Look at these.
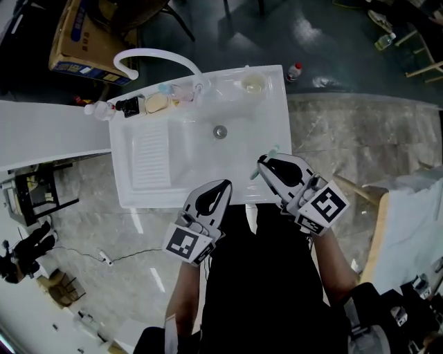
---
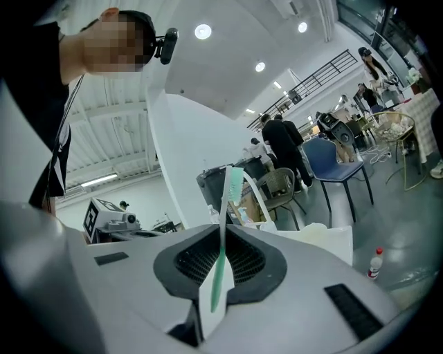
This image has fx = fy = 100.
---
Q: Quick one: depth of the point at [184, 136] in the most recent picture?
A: Approx. 5.8 feet
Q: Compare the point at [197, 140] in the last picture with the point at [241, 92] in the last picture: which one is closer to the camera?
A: The point at [197, 140] in the last picture
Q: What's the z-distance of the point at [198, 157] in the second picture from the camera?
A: Approx. 5.8 feet
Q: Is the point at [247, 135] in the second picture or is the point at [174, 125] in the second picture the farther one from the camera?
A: The point at [247, 135] in the second picture
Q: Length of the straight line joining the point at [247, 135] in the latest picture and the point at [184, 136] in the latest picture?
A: Approx. 8.2 feet
